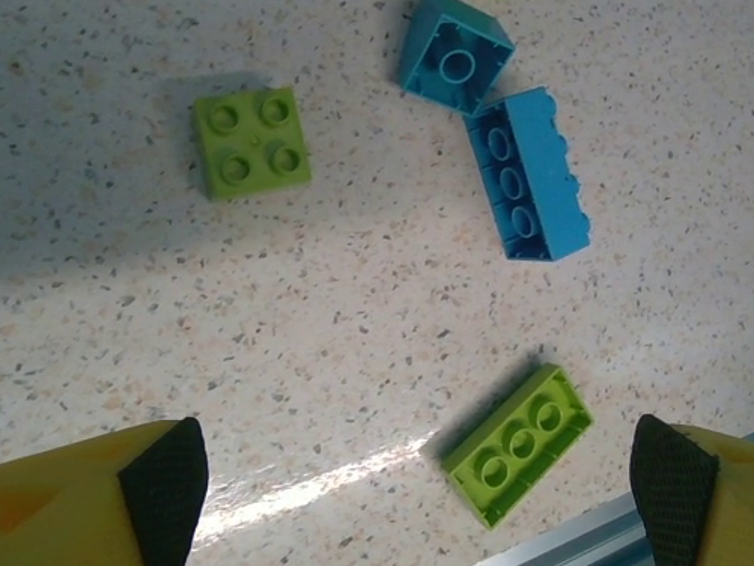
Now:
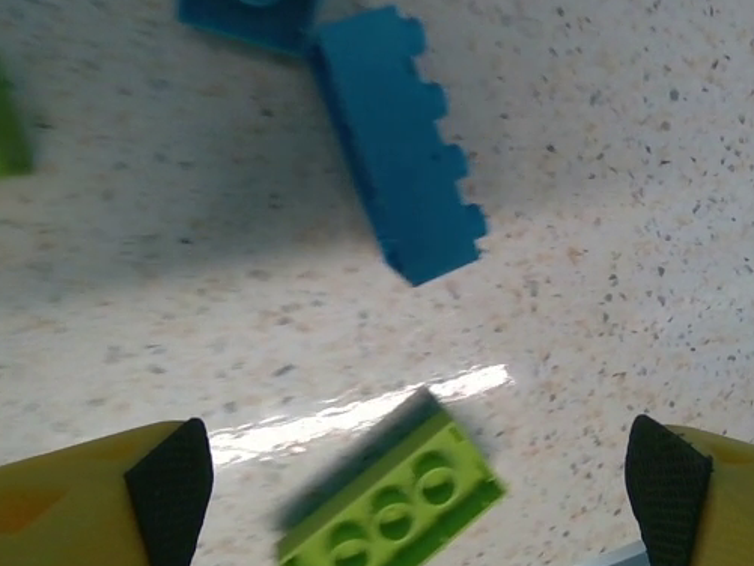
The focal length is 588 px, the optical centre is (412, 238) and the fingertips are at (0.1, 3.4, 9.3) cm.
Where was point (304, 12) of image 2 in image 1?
[481, 89]
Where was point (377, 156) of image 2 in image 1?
[535, 176]
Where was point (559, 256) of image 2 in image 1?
[609, 259]
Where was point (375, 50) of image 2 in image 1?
[534, 112]
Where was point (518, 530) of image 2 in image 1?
[590, 463]
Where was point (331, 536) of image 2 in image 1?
[478, 458]
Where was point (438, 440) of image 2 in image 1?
[546, 385]
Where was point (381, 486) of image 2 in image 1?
[509, 420]
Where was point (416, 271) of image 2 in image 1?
[555, 254]
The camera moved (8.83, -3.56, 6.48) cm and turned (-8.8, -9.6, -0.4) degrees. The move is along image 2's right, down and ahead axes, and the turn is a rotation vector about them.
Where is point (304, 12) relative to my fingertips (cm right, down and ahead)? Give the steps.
In image 1: (481, 89)
Lens distortion: small
Without the rotation = (481, 89) rotated by (8.8, 9.6, 0.4) degrees = (592, -19)
Shift in x = 592 - 304 = 288 px
Pixels from centre = 592 - 412 = 180 px
Depth = (focal length × move right - pixels from centre × move ahead) / shift = (588 × 8.83 - 180 × 6.48) / 288 = (5192.04 - 1166.4) / 288 = 4025.64 / 288 = 14.0 cm
Right of the camera = (x - centre x) × depth / focal length = (304 - 412) × 14.0 / 588 = -2.6 cm
Down from the camera = (y - centre y) × depth / focal length = (12 - 238) × 14.0 / 588 = -5.4 cm
Offset = (right, down, depth) - fingertips = (-2.6, -5.4, 14.0) - (0.1, 3.4, 9.3) = (-2.7, -8.8, 4.7) cm
Would the fingertips close on that exact spot? no
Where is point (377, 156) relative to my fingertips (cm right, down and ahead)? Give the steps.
In image 1: (535, 176)
Lens distortion: small
Without the rotation = (535, 176) rotated by (8.8, 9.6, 0.4) degrees = (649, 78)
Shift in x = 649 - 377 = 272 px
Pixels from centre = 649 - 412 = 237 px
Depth = (focal length × move right - pixels from centre × move ahead) / shift = (588 × 8.83 - 237 × 6.48) / 272 = (5192.04 - 1535.76) / 272 = 3656.28 / 272 = 13.4 cm
Right of the camera = (x - centre x) × depth / focal length = (377 - 412) × 13.4 / 588 = -0.8 cm
Down from the camera = (y - centre y) × depth / focal length = (156 - 238) × 13.4 / 588 = -1.9 cm
Offset = (right, down, depth) - fingertips = (-0.8, -1.9, 13.4) - (0.1, 3.4, 9.3) = (-0.9, -5.3, 4.1) cm
Would the fingertips close on that exact spot? no
